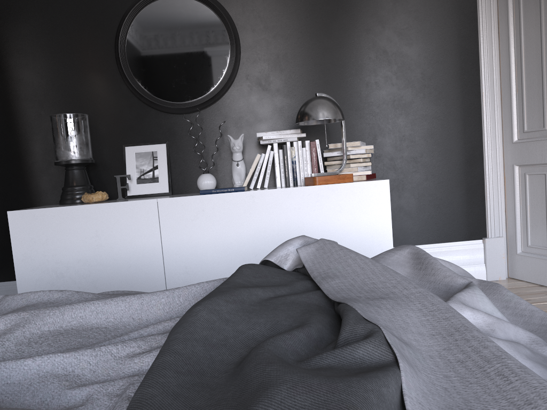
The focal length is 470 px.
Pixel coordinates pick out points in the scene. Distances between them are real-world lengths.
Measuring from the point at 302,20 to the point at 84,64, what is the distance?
5.43 ft

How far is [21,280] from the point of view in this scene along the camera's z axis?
2.97m

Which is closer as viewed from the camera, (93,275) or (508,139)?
(93,275)

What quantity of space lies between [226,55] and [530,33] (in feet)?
7.17

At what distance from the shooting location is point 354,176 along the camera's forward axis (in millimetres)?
3242

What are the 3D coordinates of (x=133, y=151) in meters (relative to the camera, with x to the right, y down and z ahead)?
(-1.05, -0.47, 3.54)

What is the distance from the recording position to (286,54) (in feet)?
11.7

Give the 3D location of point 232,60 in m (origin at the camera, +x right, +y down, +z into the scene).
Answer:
(-0.30, -1.14, 3.50)

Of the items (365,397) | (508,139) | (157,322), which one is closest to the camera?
(365,397)

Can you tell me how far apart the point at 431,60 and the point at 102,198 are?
262cm

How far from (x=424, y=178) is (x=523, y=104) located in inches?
34.3

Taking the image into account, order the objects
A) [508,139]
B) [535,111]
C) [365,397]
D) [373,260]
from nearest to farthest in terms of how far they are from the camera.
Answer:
1. [365,397]
2. [373,260]
3. [535,111]
4. [508,139]

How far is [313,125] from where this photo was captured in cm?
362

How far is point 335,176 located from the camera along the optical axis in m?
3.04

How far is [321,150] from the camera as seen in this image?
11.9 ft

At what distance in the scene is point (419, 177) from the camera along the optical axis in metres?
3.68

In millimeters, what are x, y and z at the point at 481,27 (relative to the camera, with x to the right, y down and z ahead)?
(1573, -1415, 3582)

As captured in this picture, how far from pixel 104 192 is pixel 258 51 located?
153 centimetres

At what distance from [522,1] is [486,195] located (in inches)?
56.0

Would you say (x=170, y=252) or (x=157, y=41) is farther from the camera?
(x=157, y=41)

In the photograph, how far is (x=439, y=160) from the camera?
3.68m

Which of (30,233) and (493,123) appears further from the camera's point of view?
(493,123)

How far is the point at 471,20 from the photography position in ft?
11.8
